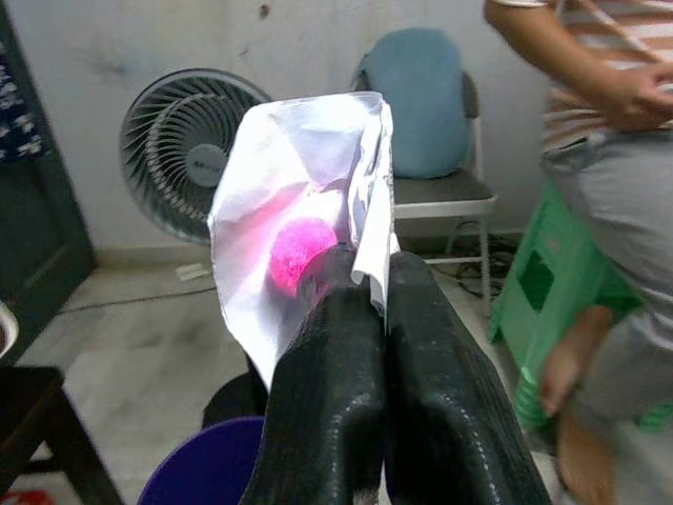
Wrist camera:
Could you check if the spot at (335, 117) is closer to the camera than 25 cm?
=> Yes.
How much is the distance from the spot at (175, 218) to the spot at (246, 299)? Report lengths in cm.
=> 58.5 cm.
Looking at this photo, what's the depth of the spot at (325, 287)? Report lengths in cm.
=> 7.5 cm.
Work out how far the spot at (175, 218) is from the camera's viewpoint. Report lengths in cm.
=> 65.7 cm.
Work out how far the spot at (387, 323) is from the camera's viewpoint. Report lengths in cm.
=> 7.0 cm.
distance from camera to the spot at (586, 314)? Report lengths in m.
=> 0.863 m.
